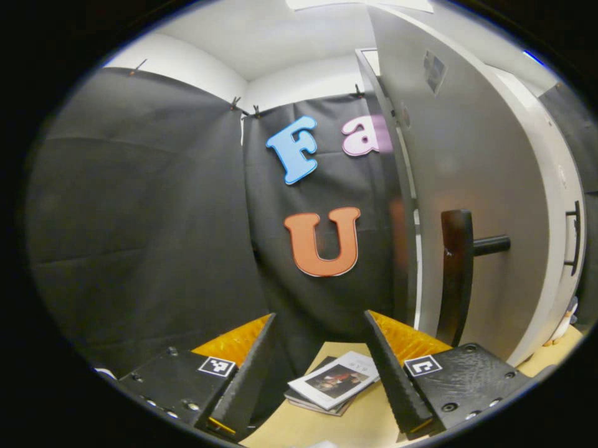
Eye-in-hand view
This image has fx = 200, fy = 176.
- If I'm looking through this camera, how far away is the point at 309,333?
- 79.0 cm.
- If I'm looking through this camera, how far away is the point at 236,109?
- 80.3 cm.
- If I'm looking through this camera, how far away is the point at 213,190?
- 70.3 cm.
- If I'm looking through this camera, how far away is the point at 252,181?
- 83.2 cm.
- If I'm looking through this camera, how far away is the point at 425,346?
- 7.3 cm.
- If I'm looking through this camera, how far away is the point at 322,228?
- 73.6 cm.
- please estimate depth for the point at 295,129
- 75.4 cm.
- Give me the direct distance from the point at 213,190 to the point at 295,129.
- 43.7 cm.
